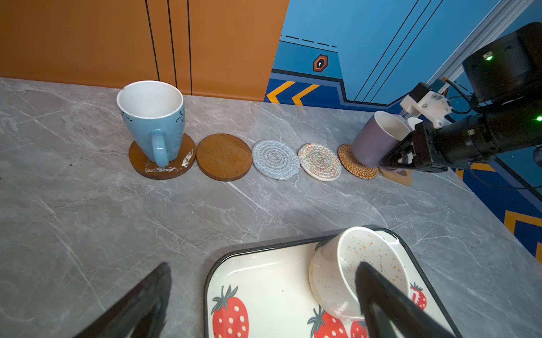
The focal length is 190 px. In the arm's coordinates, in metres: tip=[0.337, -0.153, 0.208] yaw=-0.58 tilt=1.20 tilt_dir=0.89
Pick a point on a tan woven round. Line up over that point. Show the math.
Tan woven round: at (362, 171)
Where the gripper would land: (221, 317)
Error right in the picture ≈ 0.295 m
Error up in the picture ≈ 0.265 m
Picture right, in the arm's axes = (cos(yaw), sin(yaw)) = (cos(-0.58), sin(-0.58)) = (0.836, -0.548)
Picture up, in the arm's axes = (-sin(yaw), cos(yaw)) = (0.548, 0.836)
Move = error right × picture right + error up × picture up = 0.295 × (0.836, -0.548) + 0.265 × (0.548, 0.836) = (0.392, 0.060) m
Goal = tip + move = (0.337, -0.153) + (0.392, 0.060) = (0.729, -0.093) m
Length of the move = √(0.392² + 0.060²) = 0.397 m
Lined up already (within 0.02 m)? 0.397 ≥ 0.02, so no
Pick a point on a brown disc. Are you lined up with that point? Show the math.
Brown disc: at (223, 153)
Where the gripper would land: (221, 317)
Error right in the picture ≈ -0.033 m
Error up in the picture ≈ 0.244 m
Picture right, in the arm's axes = (cos(yaw), sin(yaw)) = (cos(-0.58), sin(-0.58)) = (0.836, -0.548)
Picture up, in the arm's axes = (-sin(yaw), cos(yaw)) = (0.548, 0.836)
Move = error right × picture right + error up × picture up = -0.033 × (0.836, -0.548) + 0.244 × (0.548, 0.836) = (0.106, 0.222) m
Goal = tip + move = (0.337, -0.153) + (0.106, 0.222) = (0.443, 0.069) m
Length of the move = √(0.106² + 0.222²) = 0.246 m
Lined up (within 0.02 m)? 0.246 ≥ 0.02, so no
